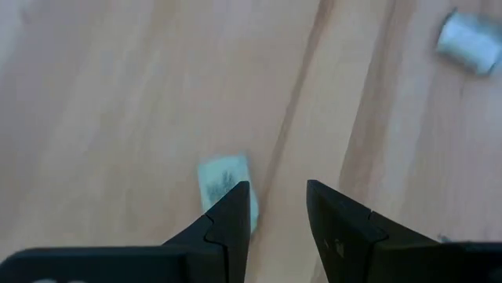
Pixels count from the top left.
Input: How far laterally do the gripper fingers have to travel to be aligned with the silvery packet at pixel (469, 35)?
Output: Probably 14cm to the right.
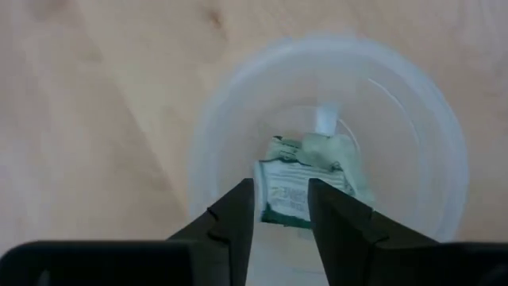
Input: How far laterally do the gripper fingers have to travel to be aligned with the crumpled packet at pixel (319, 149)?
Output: Probably 2cm to the right.
